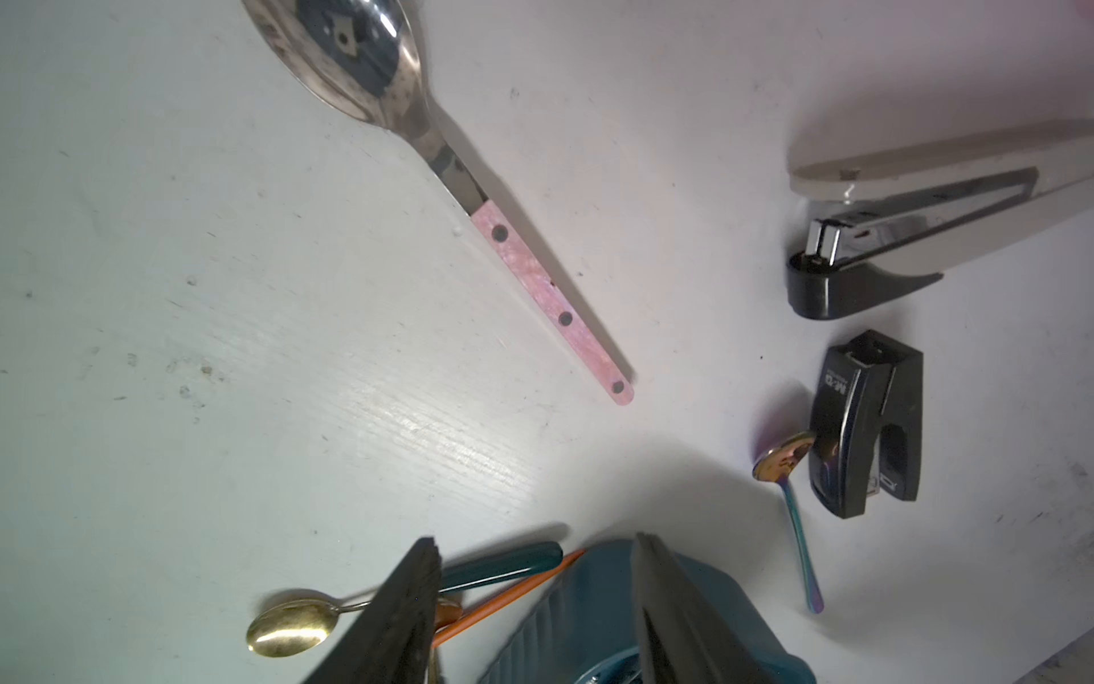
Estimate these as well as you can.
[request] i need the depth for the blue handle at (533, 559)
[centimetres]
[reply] 22.4 cm
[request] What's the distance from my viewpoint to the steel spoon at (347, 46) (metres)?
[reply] 0.125 m
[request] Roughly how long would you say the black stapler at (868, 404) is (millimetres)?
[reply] 100 mm
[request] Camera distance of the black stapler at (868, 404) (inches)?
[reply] 7.7 in
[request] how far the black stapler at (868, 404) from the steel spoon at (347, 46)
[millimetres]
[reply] 270 mm
